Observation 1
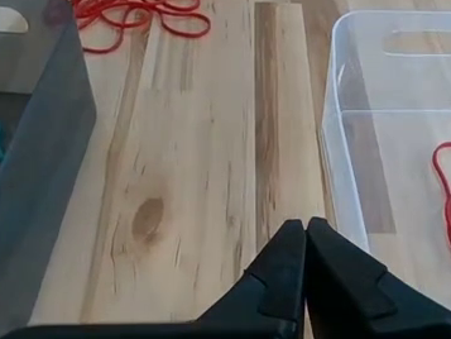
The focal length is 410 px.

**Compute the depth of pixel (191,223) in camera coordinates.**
0.252 meters.

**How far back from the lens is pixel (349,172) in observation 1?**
0.263 meters.

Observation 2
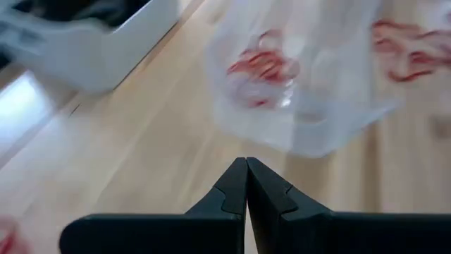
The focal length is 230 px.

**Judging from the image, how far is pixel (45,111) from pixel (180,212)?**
0.170 meters.

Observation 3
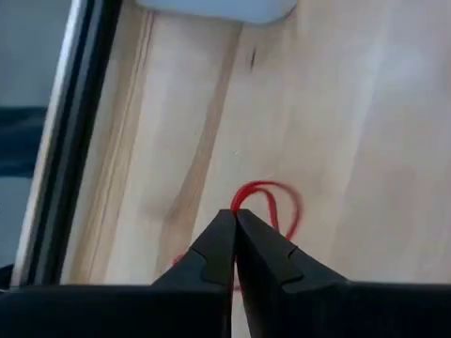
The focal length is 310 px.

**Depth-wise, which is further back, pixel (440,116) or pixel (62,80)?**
Pixel (62,80).

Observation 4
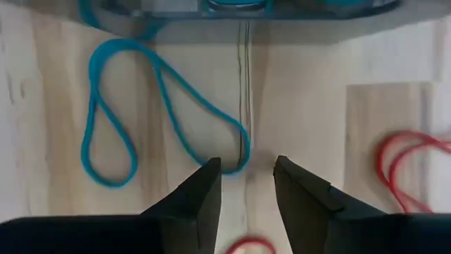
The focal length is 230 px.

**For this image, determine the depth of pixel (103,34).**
0.106 meters.

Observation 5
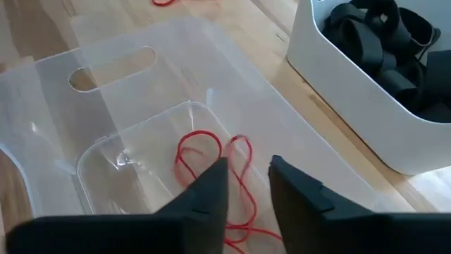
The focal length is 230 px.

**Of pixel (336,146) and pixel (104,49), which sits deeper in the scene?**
Pixel (336,146).

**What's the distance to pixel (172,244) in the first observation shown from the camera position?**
0.245 meters.

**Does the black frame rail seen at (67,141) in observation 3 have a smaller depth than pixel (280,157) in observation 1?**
Yes.

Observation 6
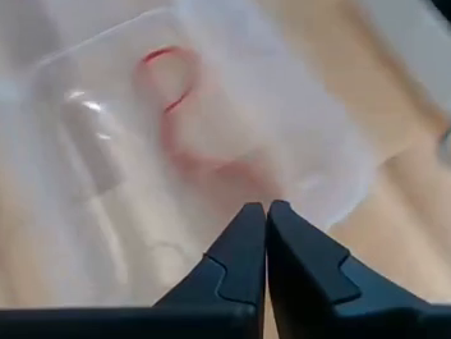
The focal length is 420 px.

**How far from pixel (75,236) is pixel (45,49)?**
0.127 meters.

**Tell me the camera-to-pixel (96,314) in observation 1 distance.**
0.225 meters.

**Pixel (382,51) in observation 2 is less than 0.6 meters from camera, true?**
Yes.

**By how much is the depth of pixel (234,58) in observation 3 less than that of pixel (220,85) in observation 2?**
0.055 meters.

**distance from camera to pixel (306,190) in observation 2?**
0.197 meters.

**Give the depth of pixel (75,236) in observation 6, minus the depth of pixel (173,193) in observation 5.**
0.063 meters.

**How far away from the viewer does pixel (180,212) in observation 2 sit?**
0.180 meters.

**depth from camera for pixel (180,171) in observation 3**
0.209 meters.

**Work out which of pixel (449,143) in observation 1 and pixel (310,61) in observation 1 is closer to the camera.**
Pixel (449,143) in observation 1.

